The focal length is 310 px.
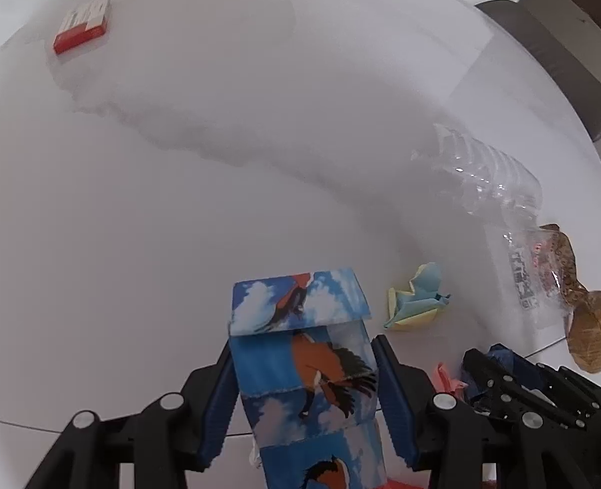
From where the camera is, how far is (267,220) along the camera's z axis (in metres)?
0.222

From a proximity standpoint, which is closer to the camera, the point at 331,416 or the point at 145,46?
the point at 331,416

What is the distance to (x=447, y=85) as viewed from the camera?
32.4 cm

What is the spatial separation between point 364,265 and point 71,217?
239 mm

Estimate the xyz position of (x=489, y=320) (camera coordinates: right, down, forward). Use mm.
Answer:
(162, 62, 221)

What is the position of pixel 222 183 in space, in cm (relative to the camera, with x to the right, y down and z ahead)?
(-6.0, -4.8, 22.8)

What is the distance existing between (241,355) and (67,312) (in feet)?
0.584

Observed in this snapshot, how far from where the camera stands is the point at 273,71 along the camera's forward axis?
0.282 metres

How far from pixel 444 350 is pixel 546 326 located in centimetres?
14.1

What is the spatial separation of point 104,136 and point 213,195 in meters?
0.133

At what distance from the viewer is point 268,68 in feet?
0.927

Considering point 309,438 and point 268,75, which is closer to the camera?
point 309,438

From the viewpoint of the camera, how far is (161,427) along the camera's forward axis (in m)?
0.061

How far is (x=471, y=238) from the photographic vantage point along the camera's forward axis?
246mm

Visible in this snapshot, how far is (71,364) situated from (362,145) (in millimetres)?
295

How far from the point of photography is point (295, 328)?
9.6 cm

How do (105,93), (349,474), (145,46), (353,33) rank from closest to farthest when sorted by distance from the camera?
(349,474) → (105,93) → (145,46) → (353,33)

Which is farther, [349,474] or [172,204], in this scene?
[172,204]

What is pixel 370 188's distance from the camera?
0.245m

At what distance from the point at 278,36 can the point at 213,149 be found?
191 mm

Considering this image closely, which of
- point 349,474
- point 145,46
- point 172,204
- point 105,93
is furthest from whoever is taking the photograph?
point 145,46

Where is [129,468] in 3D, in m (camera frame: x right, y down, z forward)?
(-0.120, 0.150, 0.145)

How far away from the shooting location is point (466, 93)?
32.8cm
